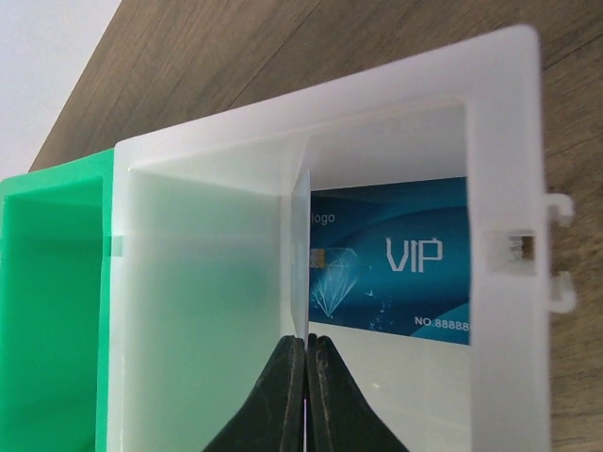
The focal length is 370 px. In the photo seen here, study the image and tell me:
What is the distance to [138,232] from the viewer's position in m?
0.12

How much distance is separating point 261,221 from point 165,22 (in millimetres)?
179

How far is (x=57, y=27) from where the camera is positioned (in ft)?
0.96

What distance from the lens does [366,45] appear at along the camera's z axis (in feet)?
0.52

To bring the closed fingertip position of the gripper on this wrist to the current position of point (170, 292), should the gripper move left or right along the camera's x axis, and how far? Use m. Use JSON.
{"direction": "left", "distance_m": 0.047}

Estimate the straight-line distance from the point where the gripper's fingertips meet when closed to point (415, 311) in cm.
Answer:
5.5

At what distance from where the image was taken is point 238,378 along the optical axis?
152mm

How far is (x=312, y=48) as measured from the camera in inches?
6.89

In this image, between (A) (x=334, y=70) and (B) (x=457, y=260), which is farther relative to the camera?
(A) (x=334, y=70)

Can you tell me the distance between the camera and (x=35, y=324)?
19.8cm

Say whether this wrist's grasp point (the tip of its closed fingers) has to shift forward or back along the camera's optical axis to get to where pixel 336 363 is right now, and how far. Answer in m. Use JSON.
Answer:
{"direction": "back", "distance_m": 0.020}

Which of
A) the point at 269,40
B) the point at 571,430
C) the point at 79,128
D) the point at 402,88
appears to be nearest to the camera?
the point at 402,88

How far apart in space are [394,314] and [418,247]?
27mm

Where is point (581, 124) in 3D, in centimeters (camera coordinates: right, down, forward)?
(8.8, -3.2, 11.3)

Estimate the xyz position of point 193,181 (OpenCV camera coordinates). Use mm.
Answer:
(-39, -17, 136)

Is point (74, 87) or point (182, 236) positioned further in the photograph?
point (74, 87)

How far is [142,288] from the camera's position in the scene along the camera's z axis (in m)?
0.12

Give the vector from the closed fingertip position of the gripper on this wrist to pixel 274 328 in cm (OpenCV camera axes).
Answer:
(-1.3, 1.3, 7.6)

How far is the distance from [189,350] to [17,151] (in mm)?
366

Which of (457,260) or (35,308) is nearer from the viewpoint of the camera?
(457,260)

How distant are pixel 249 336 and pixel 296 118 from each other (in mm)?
107

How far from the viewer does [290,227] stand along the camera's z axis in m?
0.17

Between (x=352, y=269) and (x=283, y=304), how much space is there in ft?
0.15

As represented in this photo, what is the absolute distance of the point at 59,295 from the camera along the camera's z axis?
207mm

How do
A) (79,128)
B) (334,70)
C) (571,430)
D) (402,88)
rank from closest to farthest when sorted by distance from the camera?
(402,88), (571,430), (334,70), (79,128)

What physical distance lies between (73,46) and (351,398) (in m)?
0.37

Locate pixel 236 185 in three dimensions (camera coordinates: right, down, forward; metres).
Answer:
(-0.025, -0.016, 0.147)
